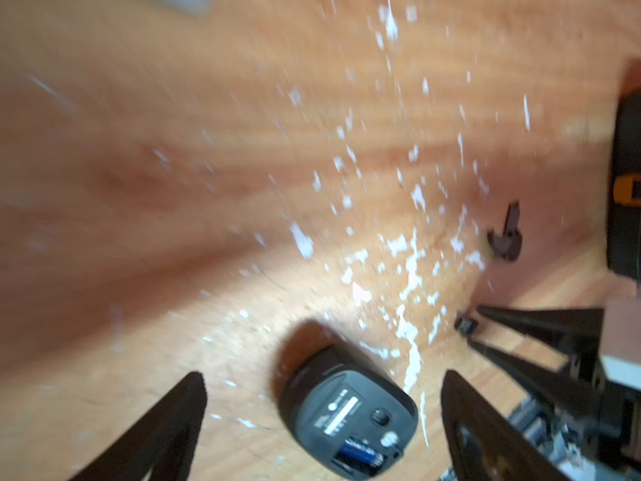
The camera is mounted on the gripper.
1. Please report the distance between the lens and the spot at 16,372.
The spot at 16,372 sits about 10.4 cm away.
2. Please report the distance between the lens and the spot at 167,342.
The spot at 167,342 sits about 12.8 cm away.
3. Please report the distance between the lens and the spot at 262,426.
The spot at 262,426 sits about 15.7 cm away.
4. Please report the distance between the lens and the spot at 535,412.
The spot at 535,412 sits about 34.0 cm away.
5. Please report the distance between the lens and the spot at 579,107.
The spot at 579,107 sits about 30.6 cm away.
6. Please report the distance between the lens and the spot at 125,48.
The spot at 125,48 sits about 10.6 cm away.
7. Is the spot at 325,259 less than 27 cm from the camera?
yes
